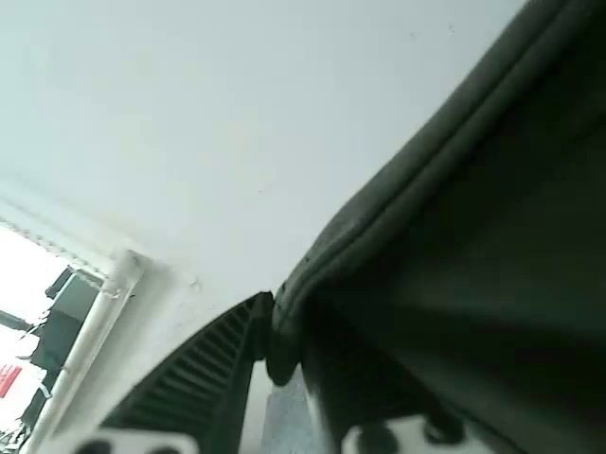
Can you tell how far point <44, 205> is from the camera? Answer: 50 centimetres.
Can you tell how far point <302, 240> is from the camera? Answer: 48 centimetres.
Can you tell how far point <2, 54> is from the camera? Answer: 41 centimetres.
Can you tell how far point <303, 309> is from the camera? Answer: 12 centimetres.
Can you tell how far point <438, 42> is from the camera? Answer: 36 centimetres.
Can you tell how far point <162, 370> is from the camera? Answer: 9 centimetres.
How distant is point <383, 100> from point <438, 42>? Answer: 6 centimetres.
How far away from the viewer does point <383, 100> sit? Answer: 39 centimetres.
